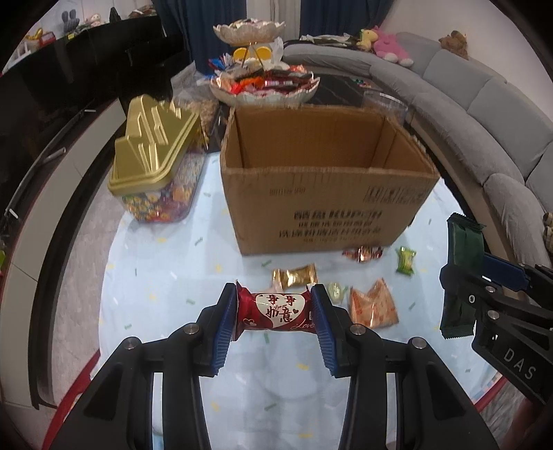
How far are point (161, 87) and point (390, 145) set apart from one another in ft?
6.67

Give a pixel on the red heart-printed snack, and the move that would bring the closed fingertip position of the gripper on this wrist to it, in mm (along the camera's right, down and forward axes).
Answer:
[277,311], offset (2, 5, -26)

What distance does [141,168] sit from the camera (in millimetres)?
244

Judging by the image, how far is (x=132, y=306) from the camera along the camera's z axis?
25.2 cm

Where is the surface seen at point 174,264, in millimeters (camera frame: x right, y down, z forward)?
(-148, 44, 291)

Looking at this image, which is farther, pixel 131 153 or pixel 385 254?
pixel 385 254

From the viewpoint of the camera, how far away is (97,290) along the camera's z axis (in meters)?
0.67

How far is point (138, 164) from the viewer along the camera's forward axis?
9.47 inches

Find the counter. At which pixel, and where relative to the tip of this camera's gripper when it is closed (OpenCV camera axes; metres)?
(146,276), offset (-0.196, 0.029, 0.148)

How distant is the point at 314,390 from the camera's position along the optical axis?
200 millimetres

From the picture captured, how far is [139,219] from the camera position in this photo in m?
0.33

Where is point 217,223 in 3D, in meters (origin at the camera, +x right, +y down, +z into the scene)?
(-0.090, -0.019, 0.329)

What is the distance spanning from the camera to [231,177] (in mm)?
173

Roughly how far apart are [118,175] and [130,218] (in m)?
0.12

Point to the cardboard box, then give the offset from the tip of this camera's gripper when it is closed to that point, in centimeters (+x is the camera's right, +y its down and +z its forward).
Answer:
[324,194], offset (4.8, -7.3, 6.3)

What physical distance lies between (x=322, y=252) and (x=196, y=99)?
47.4cm

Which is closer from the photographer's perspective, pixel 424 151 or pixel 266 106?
pixel 424 151

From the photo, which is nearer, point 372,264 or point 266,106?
point 266,106

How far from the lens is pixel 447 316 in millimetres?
100

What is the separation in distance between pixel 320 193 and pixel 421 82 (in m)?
1.73
